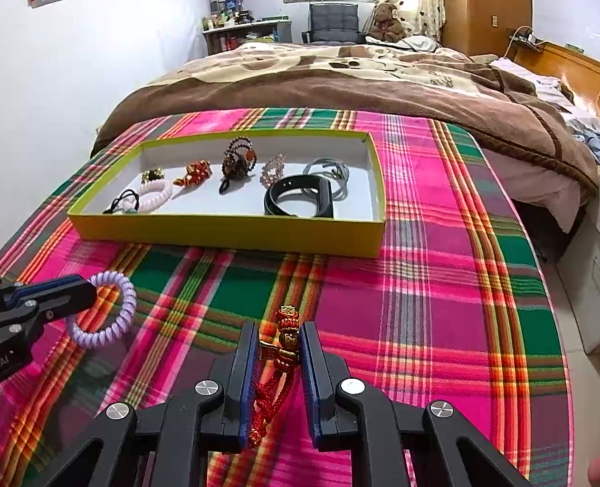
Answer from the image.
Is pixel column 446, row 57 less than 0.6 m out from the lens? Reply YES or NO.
NO.
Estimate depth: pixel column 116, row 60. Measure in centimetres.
Approximately 131.7 cm.
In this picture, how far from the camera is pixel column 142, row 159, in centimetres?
Approximately 32.6 cm.
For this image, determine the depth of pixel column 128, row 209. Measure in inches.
Approximately 9.9 in.
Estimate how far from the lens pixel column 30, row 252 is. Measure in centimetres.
Approximately 22.8 cm.
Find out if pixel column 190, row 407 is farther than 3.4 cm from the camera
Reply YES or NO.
YES.
